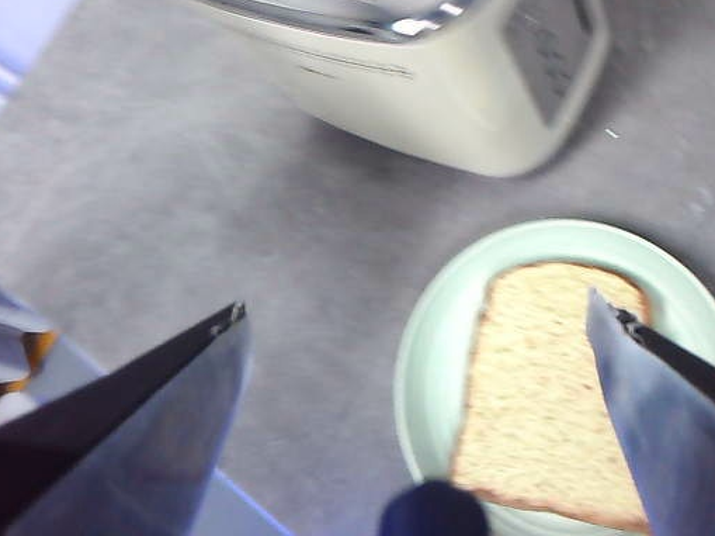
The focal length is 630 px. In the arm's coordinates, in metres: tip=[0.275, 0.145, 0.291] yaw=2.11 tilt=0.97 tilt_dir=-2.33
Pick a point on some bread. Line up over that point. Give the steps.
Bread: pixel (540, 448)
Spot straight below the gripper: (591, 479)
Gap right in the image ≈ -0.026 m
Gap up in the image ≈ 0.017 m
Image right, in the arm's axes = (cos(yaw), sin(yaw)) = (cos(2.11), sin(2.11)) = (-0.513, 0.858)
Image up, in the arm's axes = (-sin(yaw), cos(yaw)) = (-0.858, -0.513)
Move = gap right × image right + gap up × image up = -0.026 × (-0.513, 0.858) + 0.017 × (-0.858, -0.513) = (-0.001, -0.031) m
New position = tip + move = (0.275, 0.145) + (-0.001, -0.031) = (0.274, 0.114) m
Distance to move = √((-0.001)² + (-0.031)²) = 0.031 m
Lined up before moving (within 0.02 m)? 0.031 ≥ 0.02, so no
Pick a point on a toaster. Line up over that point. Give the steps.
Toaster: pixel (433, 21)
Spot straight below the gripper: (591, 479)
Gap right in the image ≈ -0.030 m
Gap up in the image ≈ 0.188 m
Image right, in the arm's axes = (cos(yaw), sin(yaw)) = (cos(2.11), sin(2.11)) = (-0.513, 0.858)
Image up, in the arm's axes = (-sin(yaw), cos(yaw)) = (-0.858, -0.513)
Move = gap right × image right + gap up × image up = -0.030 × (-0.513, 0.858) + 0.188 × (-0.858, -0.513) = (-0.146, -0.122) m
New position = tip + move = (0.275, 0.145) + (-0.146, -0.122) = (0.129, 0.023) m
Distance to move = √((-0.146)² + (-0.122)²) = 0.190 m
Lined up before moving (within 0.02 m)? 0.190 ≥ 0.02, so no
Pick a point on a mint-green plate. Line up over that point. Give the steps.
Mint-green plate: pixel (433, 359)
Spot straight below the gripper: (591, 479)
Gap right in the image ≈ -0.095 m
Gap up in the image ≈ 0.078 m
Image right, in the arm's axes = (cos(yaw), sin(yaw)) = (cos(2.11), sin(2.11)) = (-0.513, 0.858)
Image up, in the arm's axes = (-sin(yaw), cos(yaw)) = (-0.858, -0.513)
Move = gap right × image right + gap up × image up = -0.095 × (-0.513, 0.858) + 0.078 × (-0.858, -0.513) = (-0.018, -0.122) m
New position = tip + move = (0.275, 0.145) + (-0.018, -0.122) = (0.257, 0.023) m
Distance to move = √((-0.018)² + (-0.122)²) = 0.123 m
Lined up before moving (within 0.02 m)? 0.123 ≥ 0.02, so no
